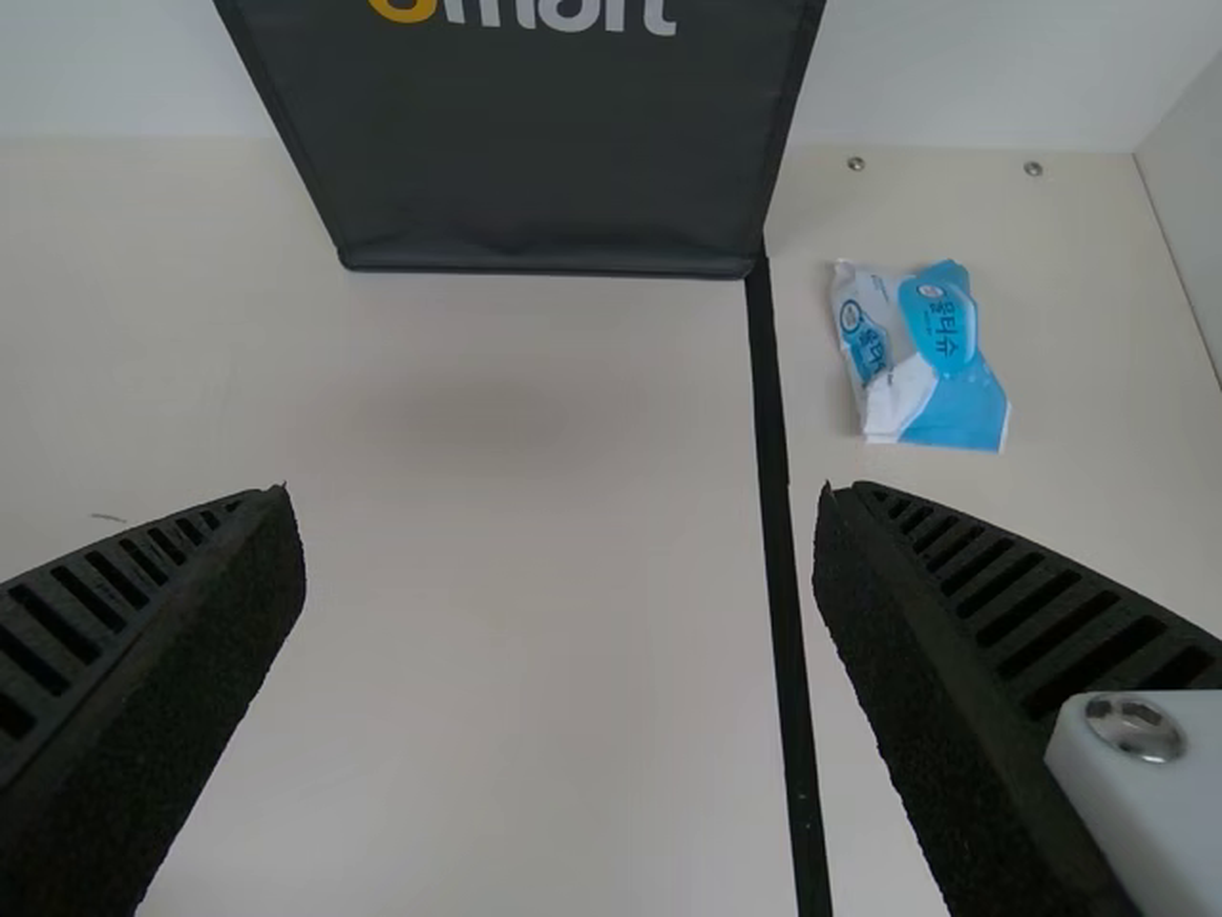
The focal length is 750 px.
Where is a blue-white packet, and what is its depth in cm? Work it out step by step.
Pixel: (927, 390)
Edge pixels: (850, 374), (975, 341)
Size in pixels = sqrt((975 - 850)^2 + (374 - 341)^2) = 129 px
Real size: about 7.7 cm
Distance = focal length * real size / size in pixels = 750 * 7.7 / 129 = 44.8 cm
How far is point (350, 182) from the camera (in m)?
0.470
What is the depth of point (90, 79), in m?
0.551
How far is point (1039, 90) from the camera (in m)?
0.555
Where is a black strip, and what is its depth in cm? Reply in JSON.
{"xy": [760, 329], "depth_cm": 52.2}
